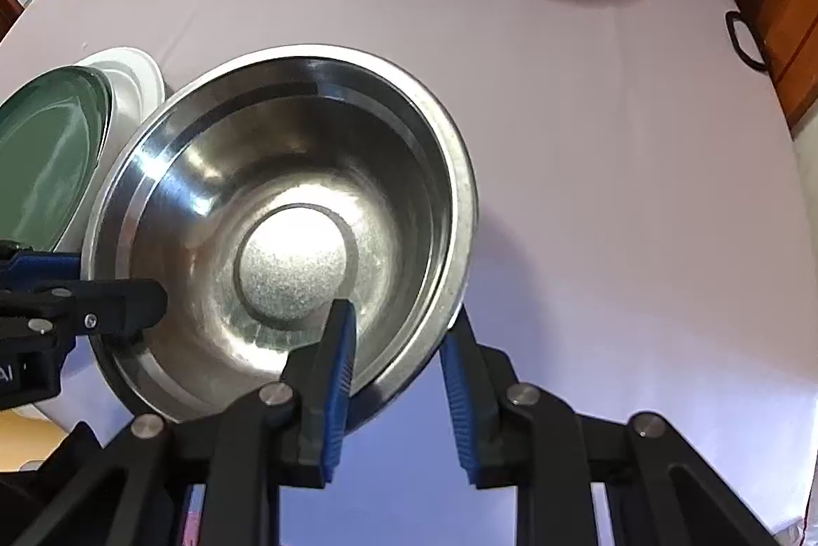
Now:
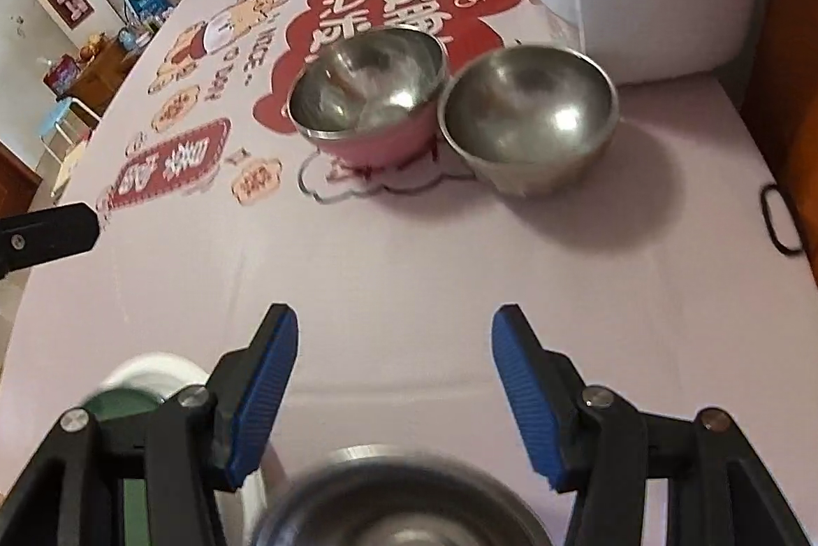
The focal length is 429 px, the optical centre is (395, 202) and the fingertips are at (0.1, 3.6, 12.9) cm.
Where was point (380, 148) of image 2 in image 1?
out of view
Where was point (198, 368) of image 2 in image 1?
[149, 57]
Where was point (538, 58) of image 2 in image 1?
out of view
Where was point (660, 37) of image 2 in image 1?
out of view
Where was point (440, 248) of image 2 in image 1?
out of view
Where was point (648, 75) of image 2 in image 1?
out of view
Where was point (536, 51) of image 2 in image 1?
out of view
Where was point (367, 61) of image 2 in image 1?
out of view
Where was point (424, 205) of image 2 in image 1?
out of view
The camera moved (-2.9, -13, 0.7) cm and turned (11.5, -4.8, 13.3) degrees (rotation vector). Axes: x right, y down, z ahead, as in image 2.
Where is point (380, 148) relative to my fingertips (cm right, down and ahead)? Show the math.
Same point in image 1: out of view, so can't triangulate
Depth by eye ≈ 27.7 cm
Right of the camera = (x − centre x) × depth / focal length = (380 − 395) × 27.7 / 429 = -1.0 cm
Down from the camera = (y − centre y) × depth / focal length = (148 − 202) × 27.7 / 429 = -3.5 cm
From the fingertips = (right, down, depth) − fingertips = (-1.0, -3.5, 27.7) − (0.1, 3.6, 12.9) = (-1.1, -7.1, 14.8) cm
Is that point where the fingertips would close? no
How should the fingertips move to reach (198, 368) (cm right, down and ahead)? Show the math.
Same point in image 1: (149, 57)
Lens distortion: too large to triangulate
Depth by eye ≈ 26.3 cm
Right of the camera ≈ -13.8 cm
Down from the camera ≈ 11.7 cm
From the fingertips = (right, down, depth) − fingertips = (-13.8, 11.7, 26.3) − (0.1, 3.6, 12.9) = (-13.9, 8.1, 13.4) cm
Is that point where the fingertips would close? no
